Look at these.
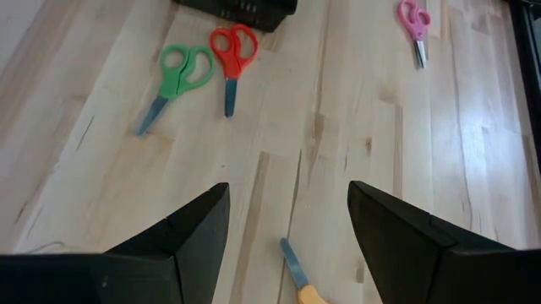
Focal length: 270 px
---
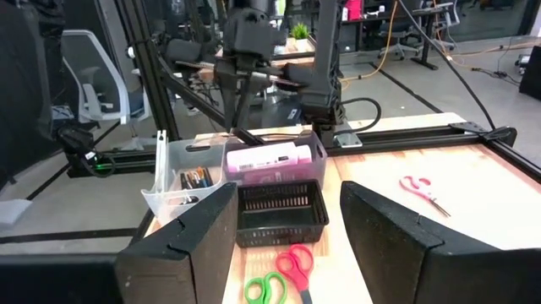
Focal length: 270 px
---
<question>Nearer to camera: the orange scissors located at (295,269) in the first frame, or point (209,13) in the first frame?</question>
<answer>The orange scissors located at (295,269) in the first frame</answer>
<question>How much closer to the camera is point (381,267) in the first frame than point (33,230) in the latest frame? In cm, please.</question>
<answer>170 centimetres</answer>
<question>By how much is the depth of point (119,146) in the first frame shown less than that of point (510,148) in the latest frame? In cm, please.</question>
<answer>32 centimetres</answer>
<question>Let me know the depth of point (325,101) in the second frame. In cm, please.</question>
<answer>56 centimetres</answer>
